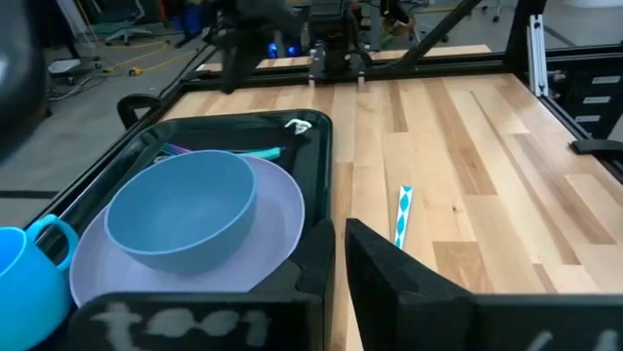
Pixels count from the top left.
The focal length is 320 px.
Is distance camera to pixel (30, 181) smaller than 300 centimeters? Format: JSON
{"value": true}
Work out whether pixel (284, 111) or pixel (598, 201) is the more distant one. Format: JSON
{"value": "pixel (284, 111)"}
How far is pixel (37, 175) from where the picture was taken (cm)? No need to be exact. Format: JSON
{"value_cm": 210}
Check whether the distance from the camera to pixel (543, 94) exceeds 90 centimeters. Format: JSON
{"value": false}
I'd like the distance from the camera to pixel (234, 227). [cm] No need to be exact. Format: JSON
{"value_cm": 28}
At what distance from the camera does pixel (390, 304) appear (cm)? No need to be exact. Format: JSON
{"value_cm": 6}
